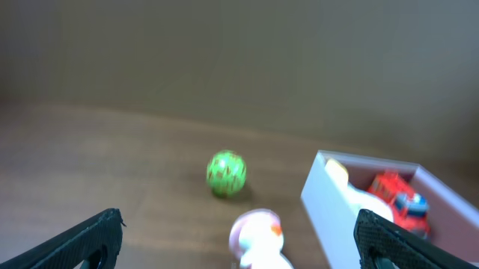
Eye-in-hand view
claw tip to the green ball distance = 273 mm.
